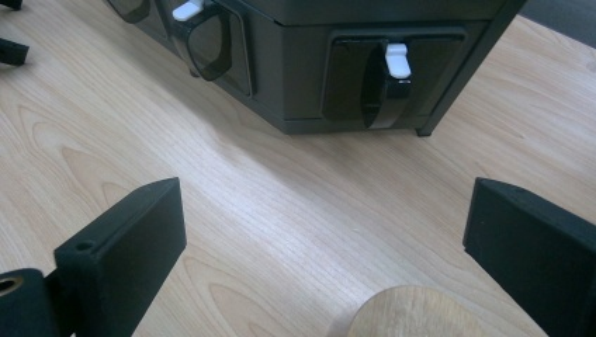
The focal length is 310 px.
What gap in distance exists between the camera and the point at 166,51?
320 millimetres

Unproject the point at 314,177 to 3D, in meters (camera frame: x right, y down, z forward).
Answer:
(0.014, 0.008, 0.255)

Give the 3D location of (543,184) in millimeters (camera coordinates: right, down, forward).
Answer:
(212, 14, 262)

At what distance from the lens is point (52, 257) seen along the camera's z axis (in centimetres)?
21.8

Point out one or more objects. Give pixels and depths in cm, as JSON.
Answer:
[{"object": "round wooden lid", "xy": [413, 313], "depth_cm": 13.4}]

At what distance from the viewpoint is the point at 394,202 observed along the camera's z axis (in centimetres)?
24.7

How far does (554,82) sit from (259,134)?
316mm

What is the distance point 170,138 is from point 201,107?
0.136ft

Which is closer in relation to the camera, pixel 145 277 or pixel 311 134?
pixel 145 277

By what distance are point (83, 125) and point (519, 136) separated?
1.314 feet

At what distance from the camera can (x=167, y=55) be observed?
1.041 ft

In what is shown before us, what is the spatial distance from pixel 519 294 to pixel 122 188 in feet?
0.85

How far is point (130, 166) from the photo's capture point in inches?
10.00

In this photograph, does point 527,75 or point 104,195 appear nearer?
point 104,195

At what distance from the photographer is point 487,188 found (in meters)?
0.08

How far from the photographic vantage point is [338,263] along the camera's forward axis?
0.731 feet

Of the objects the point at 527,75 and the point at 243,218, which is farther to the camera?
the point at 527,75

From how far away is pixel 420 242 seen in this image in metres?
0.23
